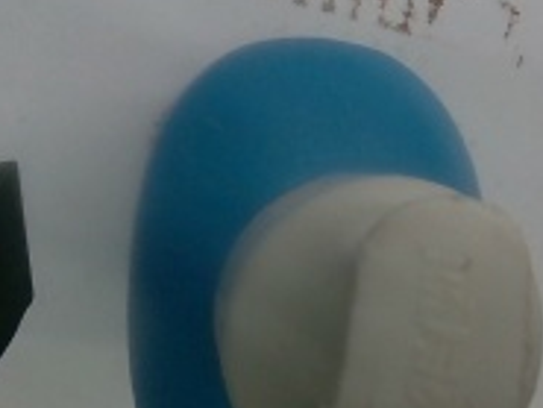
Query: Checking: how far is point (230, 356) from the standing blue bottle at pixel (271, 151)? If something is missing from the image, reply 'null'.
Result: The distance of point (230, 356) from the standing blue bottle at pixel (271, 151) is about 2.6 centimeters.
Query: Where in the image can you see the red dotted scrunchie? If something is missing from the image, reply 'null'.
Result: null
